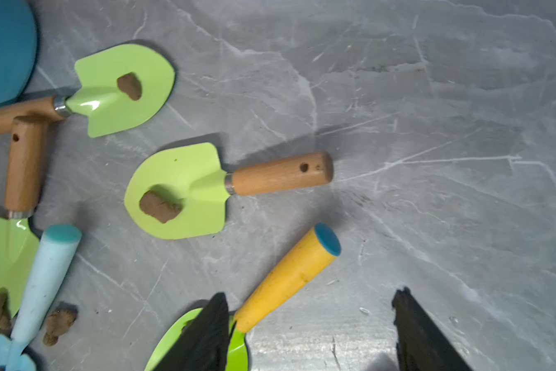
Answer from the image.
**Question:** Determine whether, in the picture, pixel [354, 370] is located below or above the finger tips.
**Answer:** Pixel [354, 370] appears below the finger tips in the picture.

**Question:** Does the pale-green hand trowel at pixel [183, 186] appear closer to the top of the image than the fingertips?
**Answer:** Yes.

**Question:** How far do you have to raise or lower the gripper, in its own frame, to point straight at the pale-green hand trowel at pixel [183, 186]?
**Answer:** Move 49 mm down.

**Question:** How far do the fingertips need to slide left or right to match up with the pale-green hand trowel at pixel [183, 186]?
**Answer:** 116 mm to the left or so.

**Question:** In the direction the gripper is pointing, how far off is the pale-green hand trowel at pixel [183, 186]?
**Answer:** Close to 142 mm.

